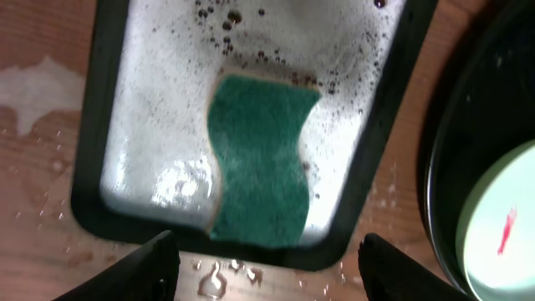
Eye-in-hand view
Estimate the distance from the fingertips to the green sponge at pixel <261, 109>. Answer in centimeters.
10.0 centimeters

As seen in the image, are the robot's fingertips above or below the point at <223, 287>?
above

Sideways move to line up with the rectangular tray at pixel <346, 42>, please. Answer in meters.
right 0.055 meters

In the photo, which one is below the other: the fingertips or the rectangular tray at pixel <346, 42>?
the fingertips

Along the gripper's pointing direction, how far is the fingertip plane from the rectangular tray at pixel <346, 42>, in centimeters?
13.5 centimeters

